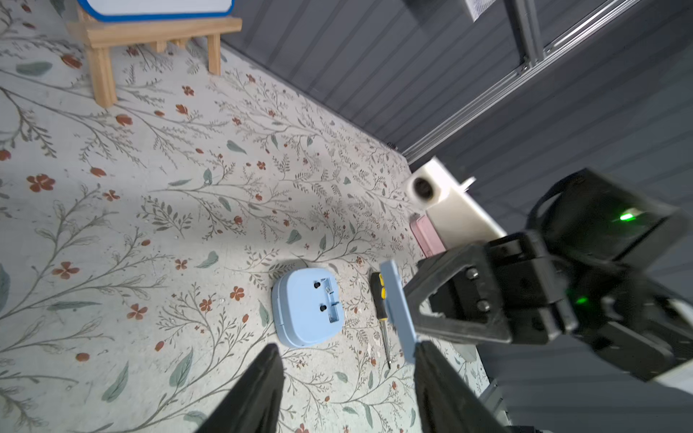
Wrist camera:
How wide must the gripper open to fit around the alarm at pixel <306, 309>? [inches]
3.7 in
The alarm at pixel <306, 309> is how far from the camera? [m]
0.304 m
